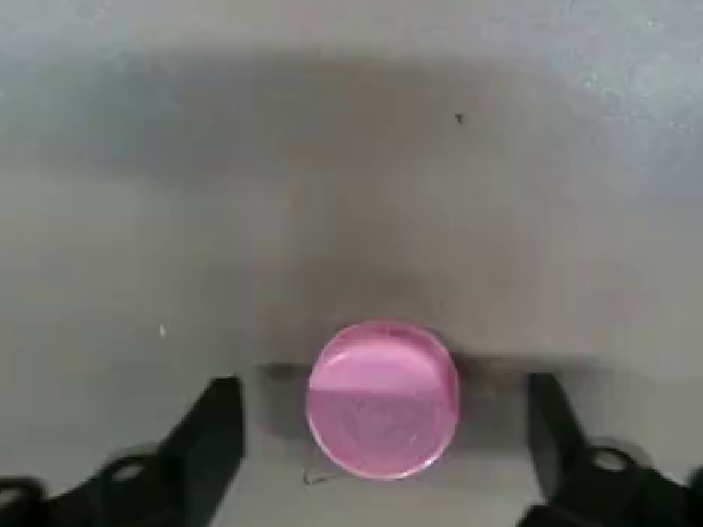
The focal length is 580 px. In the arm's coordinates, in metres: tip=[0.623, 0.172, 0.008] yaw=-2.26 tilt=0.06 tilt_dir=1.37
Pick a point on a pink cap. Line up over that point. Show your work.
Pink cap: pixel (385, 400)
Where the gripper would land: (389, 387)
Error right in the image ≈ 0.000 m
Error up in the image ≈ 0.003 m
Image right, in the arm's axes = (cos(yaw), sin(yaw)) = (cos(-2.26), sin(-2.26)) = (-0.636, -0.772)
Image up, in the arm's axes = (-sin(yaw), cos(yaw)) = (0.772, -0.636)
Move = error right · image right + error up · image up = 0.000 · (-0.636, -0.772) + 0.003 · (0.772, -0.636) = (0.002, -0.002) m
New position = tip + move = (0.623, 0.172) + (0.002, -0.002) = (0.625, 0.170) m
Length of the move = √(0.002² + (-0.002)²) = 0.003 m
Lined up before moving (within 0.02 m)? 0.003 < 0.02, so yes
